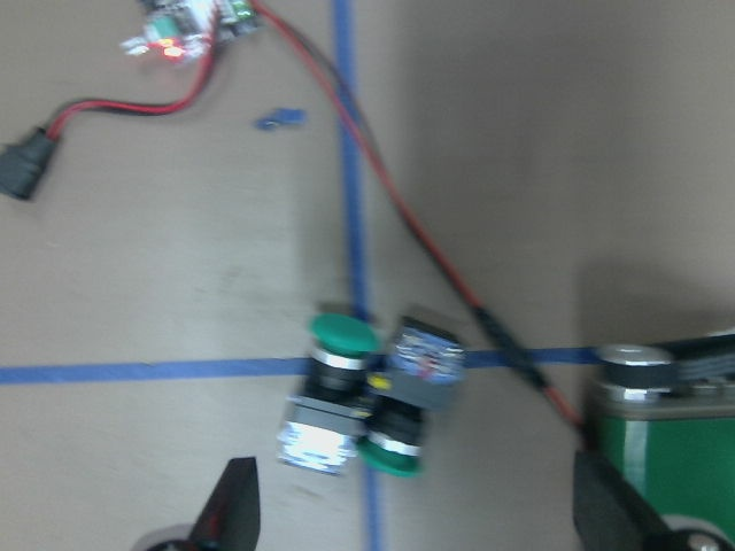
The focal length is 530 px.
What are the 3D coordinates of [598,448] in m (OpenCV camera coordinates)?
(0.134, 0.100, 0.312)

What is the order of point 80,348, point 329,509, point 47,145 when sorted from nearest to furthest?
point 47,145, point 80,348, point 329,509

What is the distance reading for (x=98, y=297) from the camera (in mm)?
289

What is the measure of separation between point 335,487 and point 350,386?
77mm

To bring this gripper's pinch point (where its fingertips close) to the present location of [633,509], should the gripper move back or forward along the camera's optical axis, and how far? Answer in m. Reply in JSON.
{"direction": "back", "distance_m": 0.044}

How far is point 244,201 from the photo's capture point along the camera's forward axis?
0.933 ft

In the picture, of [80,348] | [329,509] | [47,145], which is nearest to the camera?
[47,145]

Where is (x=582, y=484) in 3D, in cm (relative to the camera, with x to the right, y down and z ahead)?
(5.7, 5.5, 14.2)

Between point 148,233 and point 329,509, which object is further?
point 329,509

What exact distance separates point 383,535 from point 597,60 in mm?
294

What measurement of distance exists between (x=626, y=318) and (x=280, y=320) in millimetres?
195

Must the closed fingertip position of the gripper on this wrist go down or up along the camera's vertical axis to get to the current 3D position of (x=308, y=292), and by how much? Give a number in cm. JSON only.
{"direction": "up", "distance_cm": 4.9}

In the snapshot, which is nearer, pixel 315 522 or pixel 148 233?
pixel 148 233

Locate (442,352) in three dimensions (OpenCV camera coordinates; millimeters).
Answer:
(37, 39, 272)

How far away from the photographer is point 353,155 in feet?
0.928

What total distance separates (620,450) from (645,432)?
0.045 feet

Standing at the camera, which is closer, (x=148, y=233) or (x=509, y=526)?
(x=148, y=233)

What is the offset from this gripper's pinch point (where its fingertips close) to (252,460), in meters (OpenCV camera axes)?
(-0.045, -0.007, -0.014)

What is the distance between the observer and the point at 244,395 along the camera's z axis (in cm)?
30.1

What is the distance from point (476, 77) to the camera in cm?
27.9

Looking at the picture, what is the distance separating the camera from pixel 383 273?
29.4cm

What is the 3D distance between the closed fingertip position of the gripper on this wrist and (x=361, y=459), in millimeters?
159

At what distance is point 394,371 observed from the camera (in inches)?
10.70

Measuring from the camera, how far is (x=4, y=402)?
0.971 feet

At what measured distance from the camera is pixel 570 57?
279 mm

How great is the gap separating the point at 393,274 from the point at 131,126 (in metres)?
0.158

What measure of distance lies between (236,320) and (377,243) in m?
0.089
